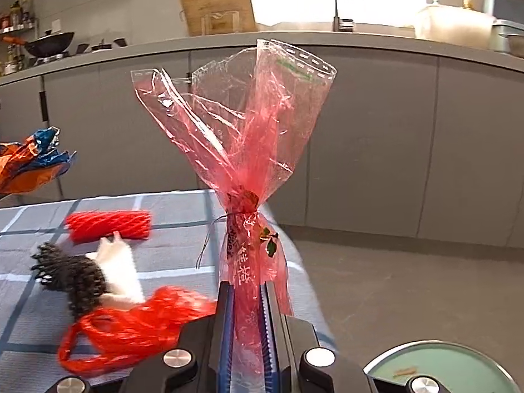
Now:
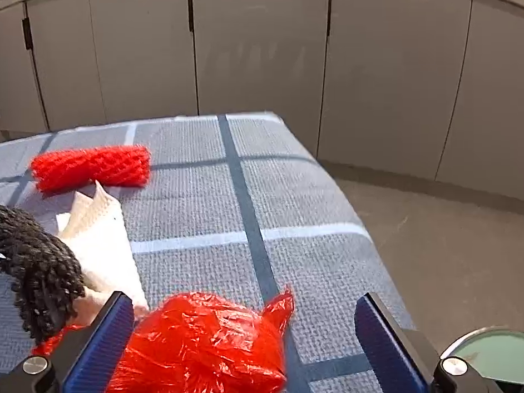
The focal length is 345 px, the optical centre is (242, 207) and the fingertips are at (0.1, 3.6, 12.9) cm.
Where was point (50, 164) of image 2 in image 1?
[80, 220]
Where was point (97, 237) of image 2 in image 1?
[115, 266]
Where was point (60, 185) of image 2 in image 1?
[86, 236]
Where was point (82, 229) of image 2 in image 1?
[105, 261]
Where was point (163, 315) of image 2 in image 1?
[152, 298]
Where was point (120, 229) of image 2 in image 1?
[131, 263]
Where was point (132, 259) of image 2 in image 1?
[138, 282]
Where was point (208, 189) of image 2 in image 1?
[193, 241]
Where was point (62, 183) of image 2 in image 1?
[88, 234]
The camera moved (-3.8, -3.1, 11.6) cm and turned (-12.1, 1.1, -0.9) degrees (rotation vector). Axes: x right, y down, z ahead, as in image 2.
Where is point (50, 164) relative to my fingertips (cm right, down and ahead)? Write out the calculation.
Match in image 1: (80, 220)
Lens distortion: too large to triangulate
Depth by eye ≈ 26.1 cm
Right of the camera ≈ -16.4 cm
Down from the camera ≈ -3.7 cm
From the fingertips = (right, down, depth) - fingertips = (-16.4, -3.7, 26.1) - (0.1, 3.6, 12.9) = (-16.5, -7.3, 13.2) cm
Between the fingers? no
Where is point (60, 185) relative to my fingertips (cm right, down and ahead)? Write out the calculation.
Match in image 1: (86, 236)
Lens distortion: too large to triangulate
Depth by eye ≈ 27.2 cm
Right of the camera ≈ -16.0 cm
Down from the camera ≈ -1.9 cm
From the fingertips = (right, down, depth) - fingertips = (-16.0, -1.9, 27.2) - (0.1, 3.6, 12.9) = (-16.1, -5.5, 14.3) cm
Between the fingers? no
